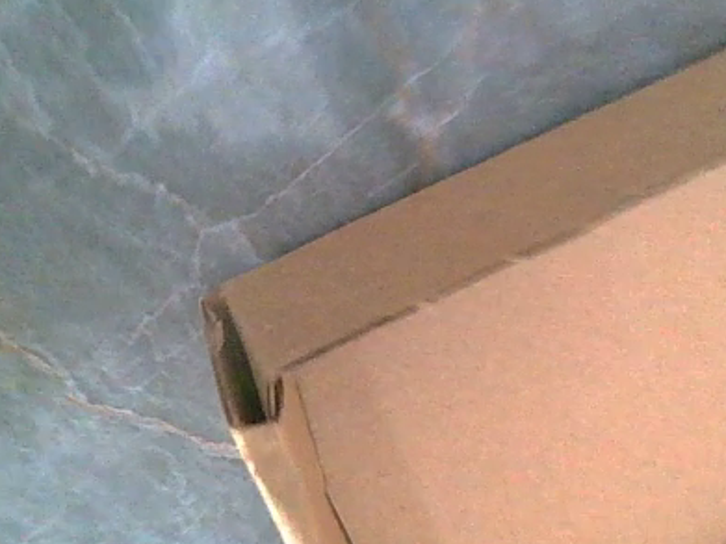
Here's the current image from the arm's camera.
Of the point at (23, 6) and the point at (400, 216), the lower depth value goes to the point at (23, 6).
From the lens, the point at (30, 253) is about 5 inches away.
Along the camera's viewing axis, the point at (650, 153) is 5 inches out.
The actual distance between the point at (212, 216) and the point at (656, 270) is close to 4 inches.
